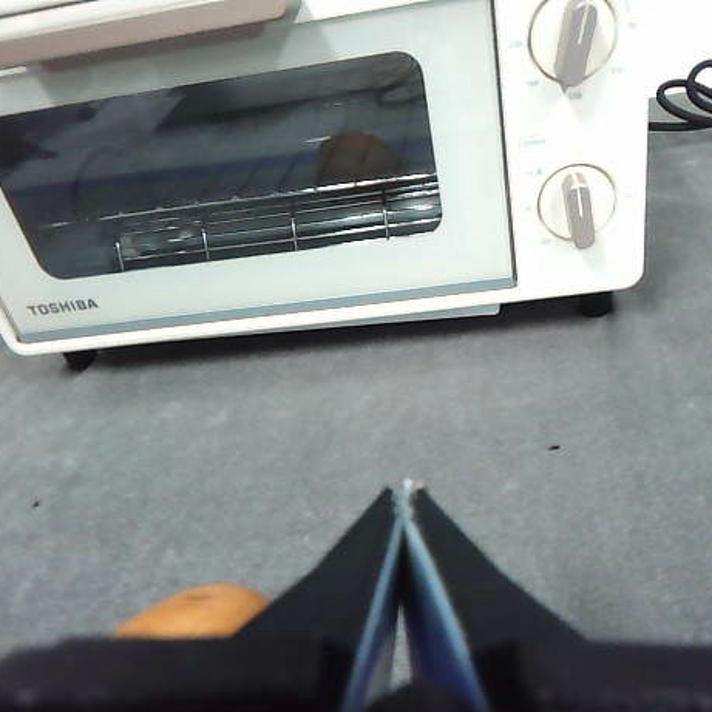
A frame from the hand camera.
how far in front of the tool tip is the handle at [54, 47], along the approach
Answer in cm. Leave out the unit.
19.8
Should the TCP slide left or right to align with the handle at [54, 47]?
left
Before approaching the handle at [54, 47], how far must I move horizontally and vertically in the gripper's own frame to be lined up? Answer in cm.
left: 14.4; up: 9.2
